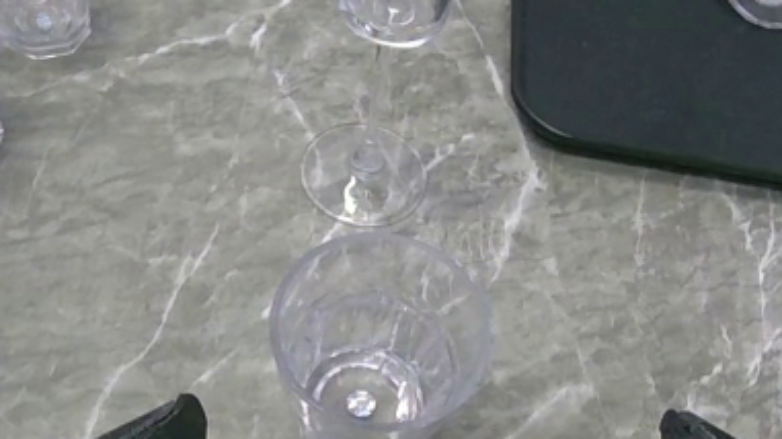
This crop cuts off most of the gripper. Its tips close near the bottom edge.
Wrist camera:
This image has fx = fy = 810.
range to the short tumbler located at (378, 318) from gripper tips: 0.254m
